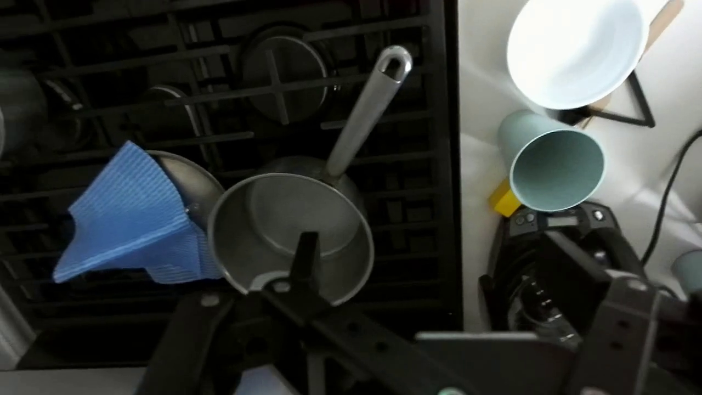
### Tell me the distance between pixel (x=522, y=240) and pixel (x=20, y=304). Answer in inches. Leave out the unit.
32.6

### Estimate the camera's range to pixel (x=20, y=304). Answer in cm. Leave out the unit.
70.0

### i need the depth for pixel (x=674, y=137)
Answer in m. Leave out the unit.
0.498

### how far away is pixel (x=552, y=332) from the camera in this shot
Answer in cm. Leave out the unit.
50.8

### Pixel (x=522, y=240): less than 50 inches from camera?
Yes.

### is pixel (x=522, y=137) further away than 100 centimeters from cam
No.

